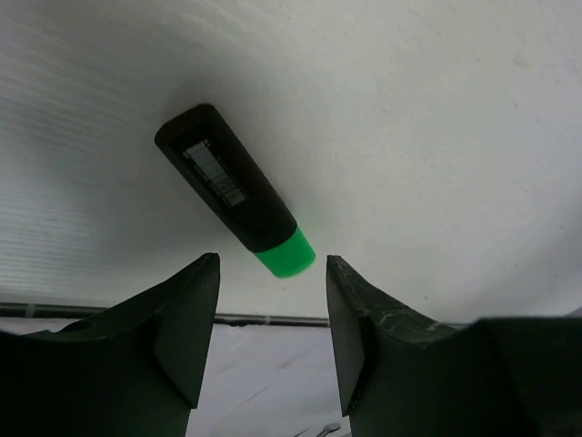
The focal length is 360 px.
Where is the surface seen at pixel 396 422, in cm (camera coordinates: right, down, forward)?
(2.0, 3.6, 6.3)

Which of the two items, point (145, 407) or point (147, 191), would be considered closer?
point (145, 407)

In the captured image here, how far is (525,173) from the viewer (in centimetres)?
20.9

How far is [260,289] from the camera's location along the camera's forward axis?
228 mm

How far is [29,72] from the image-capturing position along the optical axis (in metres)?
0.100

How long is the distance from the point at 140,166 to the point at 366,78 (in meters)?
0.090

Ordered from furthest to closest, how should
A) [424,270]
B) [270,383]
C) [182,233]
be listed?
[270,383]
[424,270]
[182,233]

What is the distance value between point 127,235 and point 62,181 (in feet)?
0.124

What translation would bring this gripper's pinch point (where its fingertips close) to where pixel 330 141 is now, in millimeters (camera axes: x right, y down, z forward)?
(25, -50, 0)

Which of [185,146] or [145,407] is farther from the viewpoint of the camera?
[185,146]

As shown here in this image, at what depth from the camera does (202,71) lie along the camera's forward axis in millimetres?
113

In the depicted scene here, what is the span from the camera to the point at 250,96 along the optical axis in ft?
0.406

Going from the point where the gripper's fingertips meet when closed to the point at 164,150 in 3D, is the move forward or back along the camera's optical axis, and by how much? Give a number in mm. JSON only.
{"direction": "back", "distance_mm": 26}

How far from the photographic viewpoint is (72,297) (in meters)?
0.181

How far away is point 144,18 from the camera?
0.320 feet

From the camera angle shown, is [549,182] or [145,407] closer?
[145,407]

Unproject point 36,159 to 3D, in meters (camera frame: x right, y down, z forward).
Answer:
(-0.084, -0.021, 0.120)

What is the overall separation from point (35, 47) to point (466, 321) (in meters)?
0.461

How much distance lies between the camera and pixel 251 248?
169 mm

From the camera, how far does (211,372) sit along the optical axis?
1.011 ft

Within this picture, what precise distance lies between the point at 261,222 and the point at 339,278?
0.052 meters

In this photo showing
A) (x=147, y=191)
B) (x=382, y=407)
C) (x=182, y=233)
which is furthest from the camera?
(x=182, y=233)

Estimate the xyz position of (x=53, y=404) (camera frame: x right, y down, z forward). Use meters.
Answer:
(-0.032, 0.026, 0.050)

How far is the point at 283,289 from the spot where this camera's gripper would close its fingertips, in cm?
9.0

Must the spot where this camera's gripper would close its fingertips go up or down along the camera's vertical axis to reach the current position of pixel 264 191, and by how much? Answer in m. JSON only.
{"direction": "up", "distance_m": 0.029}

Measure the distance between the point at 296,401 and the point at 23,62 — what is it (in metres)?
0.484

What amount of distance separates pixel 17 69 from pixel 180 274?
7.4cm
